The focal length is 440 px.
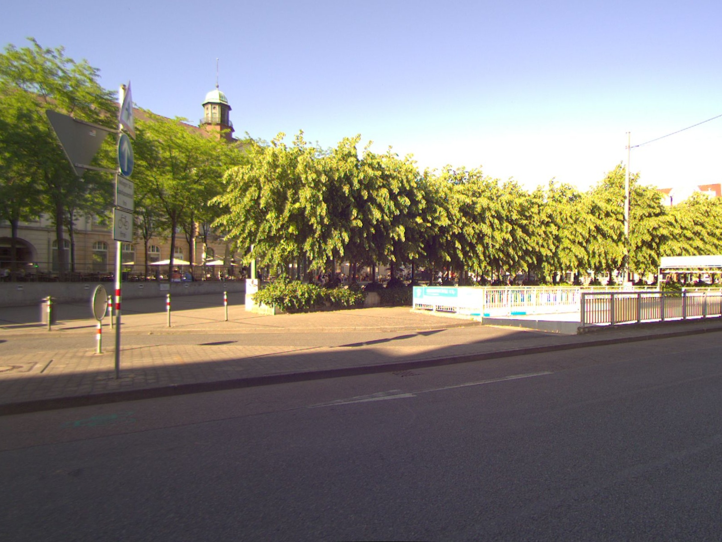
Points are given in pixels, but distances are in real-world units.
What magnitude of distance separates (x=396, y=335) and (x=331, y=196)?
30.0 feet

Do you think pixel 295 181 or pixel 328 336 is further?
pixel 295 181

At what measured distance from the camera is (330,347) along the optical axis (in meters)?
8.80

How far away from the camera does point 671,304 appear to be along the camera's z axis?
1430 cm

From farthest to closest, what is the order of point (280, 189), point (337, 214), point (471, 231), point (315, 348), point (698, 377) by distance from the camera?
point (471, 231) → point (337, 214) → point (280, 189) → point (315, 348) → point (698, 377)

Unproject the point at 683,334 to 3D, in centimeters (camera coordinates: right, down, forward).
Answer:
(895, 168, 1180)

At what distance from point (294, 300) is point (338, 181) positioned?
16.8 ft

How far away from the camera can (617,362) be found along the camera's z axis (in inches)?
303

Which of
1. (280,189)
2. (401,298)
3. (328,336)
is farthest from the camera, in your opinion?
(401,298)

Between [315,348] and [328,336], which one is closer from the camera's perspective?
[315,348]

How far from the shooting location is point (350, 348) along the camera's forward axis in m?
8.96

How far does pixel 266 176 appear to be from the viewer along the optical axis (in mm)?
17287

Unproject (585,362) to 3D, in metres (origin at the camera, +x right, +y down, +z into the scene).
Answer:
(4.05, 1.58, 7.78)

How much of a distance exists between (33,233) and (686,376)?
6737 centimetres

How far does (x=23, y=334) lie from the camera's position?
39.0 ft

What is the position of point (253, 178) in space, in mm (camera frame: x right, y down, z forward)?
(-4089, -3386, 17290)

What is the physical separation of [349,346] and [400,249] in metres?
14.8

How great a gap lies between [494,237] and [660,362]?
17807 millimetres

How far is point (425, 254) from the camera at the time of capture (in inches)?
981

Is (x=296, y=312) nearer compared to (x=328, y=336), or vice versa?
(x=328, y=336)

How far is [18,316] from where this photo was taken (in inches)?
617

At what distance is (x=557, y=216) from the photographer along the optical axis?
91.2ft

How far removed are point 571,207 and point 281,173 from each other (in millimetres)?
19365
